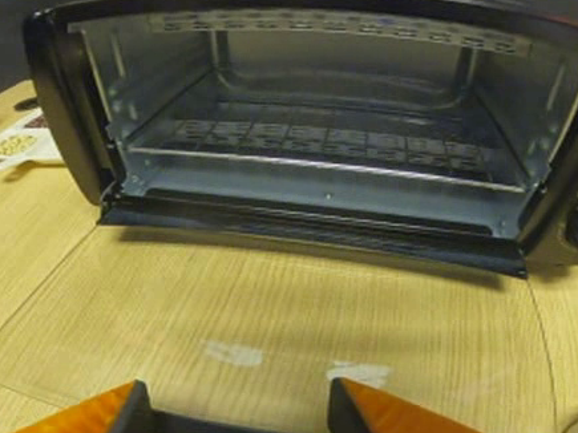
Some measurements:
Q1. Could you estimate how far pixel <144, 117> is from the camera?
A1. 29.8 centimeters

Q2. Please tell me the depth of the toaster oven at <362, 125> as seen from the camera.
A2. 37.3 centimeters

Q3. Is pixel <19, 275> farther from the camera than pixel <168, 134>?
A3. nope

Q4. camera to pixel <76, 166> distance pls
A4. 28.1 centimeters

Q5. Please tell me the depth of pixel <299, 142> as seen from the camera.
A5. 35.0 centimeters

Q6. Is pixel <319, 142> out past 47 centimeters from the camera?
A6. nope

